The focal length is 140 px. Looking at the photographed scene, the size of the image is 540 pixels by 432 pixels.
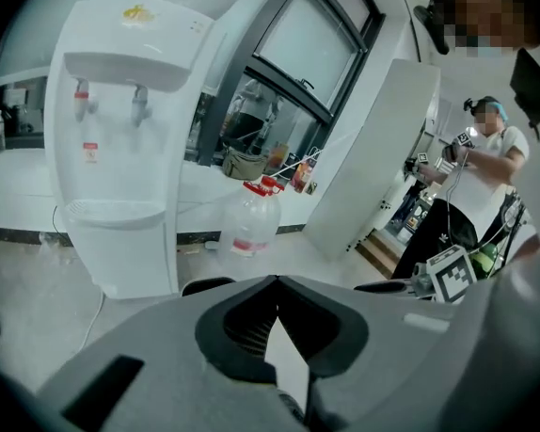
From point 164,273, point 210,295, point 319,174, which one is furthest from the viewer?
point 319,174

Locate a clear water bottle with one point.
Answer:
[250, 217]

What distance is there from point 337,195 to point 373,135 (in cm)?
56.8

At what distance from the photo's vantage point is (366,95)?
0.793m

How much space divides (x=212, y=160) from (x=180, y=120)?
64.1 cm

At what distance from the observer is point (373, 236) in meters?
1.669

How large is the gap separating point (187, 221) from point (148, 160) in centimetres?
51.3

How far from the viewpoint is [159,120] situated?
0.623 ft

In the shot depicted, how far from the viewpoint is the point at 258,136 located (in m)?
1.085

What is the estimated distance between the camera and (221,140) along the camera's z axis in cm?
95.3

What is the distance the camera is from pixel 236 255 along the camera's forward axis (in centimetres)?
68.3

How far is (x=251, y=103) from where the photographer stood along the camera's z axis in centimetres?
82.8

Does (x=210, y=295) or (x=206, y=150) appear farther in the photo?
(x=206, y=150)

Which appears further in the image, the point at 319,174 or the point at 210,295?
the point at 319,174

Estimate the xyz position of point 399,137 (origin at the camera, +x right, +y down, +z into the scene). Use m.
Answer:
(0.911, -0.536, 0.685)

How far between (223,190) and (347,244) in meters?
1.009

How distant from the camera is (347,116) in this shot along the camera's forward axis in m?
0.955

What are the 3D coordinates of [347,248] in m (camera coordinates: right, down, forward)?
(0.654, 0.281, 1.100)
